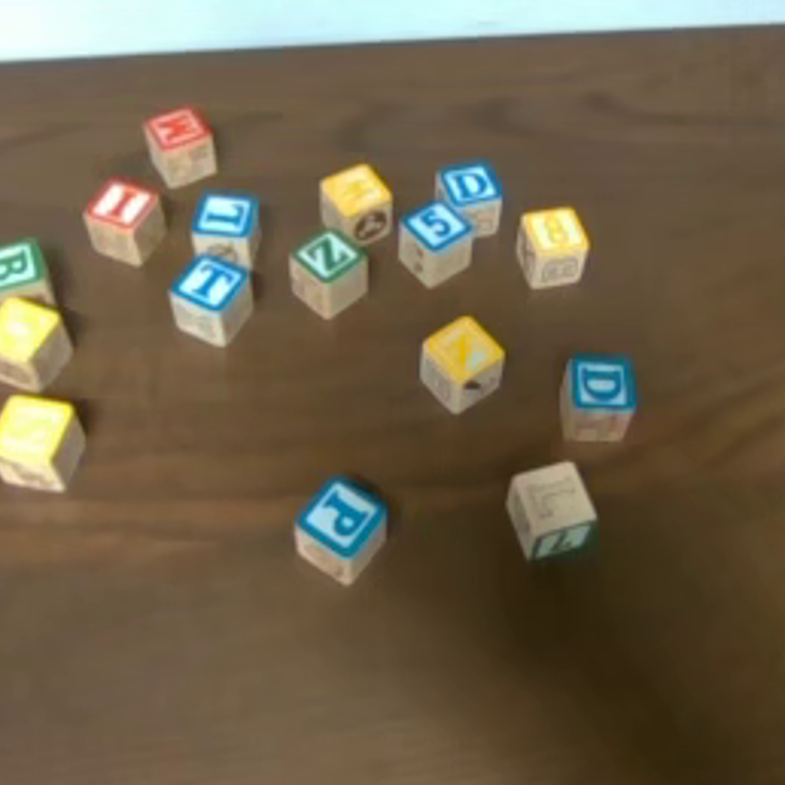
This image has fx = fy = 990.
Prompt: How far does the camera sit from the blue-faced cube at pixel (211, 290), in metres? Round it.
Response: 0.49 m.

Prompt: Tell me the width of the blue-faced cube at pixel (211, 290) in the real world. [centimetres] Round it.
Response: 4 cm.

